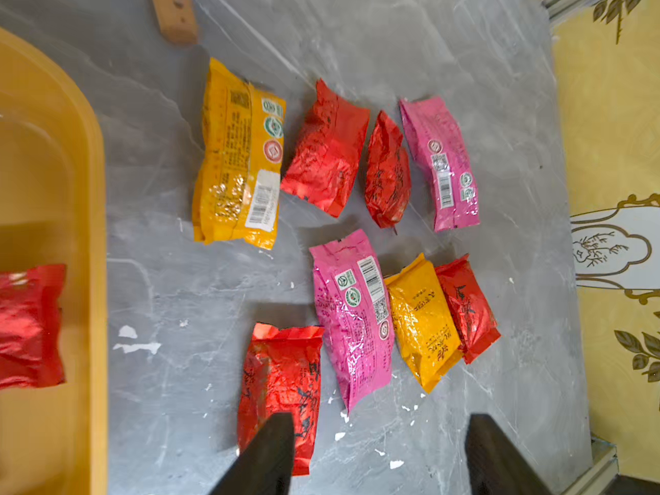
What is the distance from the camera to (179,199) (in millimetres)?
249

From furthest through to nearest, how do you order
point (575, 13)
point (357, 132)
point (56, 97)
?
point (575, 13)
point (357, 132)
point (56, 97)

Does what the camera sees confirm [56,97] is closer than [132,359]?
Yes

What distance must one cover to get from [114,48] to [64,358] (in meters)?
0.179

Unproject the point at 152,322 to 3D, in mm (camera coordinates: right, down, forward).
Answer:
(-111, 44, 236)

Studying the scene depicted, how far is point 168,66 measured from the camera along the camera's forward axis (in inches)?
9.90

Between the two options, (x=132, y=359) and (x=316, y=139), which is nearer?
(x=132, y=359)

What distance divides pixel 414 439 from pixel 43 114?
1.181 feet

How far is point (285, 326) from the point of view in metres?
0.277

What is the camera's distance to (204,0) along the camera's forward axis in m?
0.267

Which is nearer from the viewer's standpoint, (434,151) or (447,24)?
(434,151)

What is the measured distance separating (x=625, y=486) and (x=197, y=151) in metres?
0.302

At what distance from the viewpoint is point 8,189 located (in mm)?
206

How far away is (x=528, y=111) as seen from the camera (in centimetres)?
48.0

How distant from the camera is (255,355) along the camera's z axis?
0.240 metres

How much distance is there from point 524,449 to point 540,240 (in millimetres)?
264

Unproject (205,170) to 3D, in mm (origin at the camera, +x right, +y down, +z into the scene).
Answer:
(-75, -45, 224)

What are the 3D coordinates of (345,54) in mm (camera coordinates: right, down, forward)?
(17, -174, 325)

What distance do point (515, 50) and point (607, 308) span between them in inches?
16.89

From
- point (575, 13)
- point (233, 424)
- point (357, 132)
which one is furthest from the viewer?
point (575, 13)

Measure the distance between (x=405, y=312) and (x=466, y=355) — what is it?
0.098 meters

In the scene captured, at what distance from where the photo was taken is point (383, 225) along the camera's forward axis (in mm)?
299

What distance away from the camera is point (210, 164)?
0.733ft
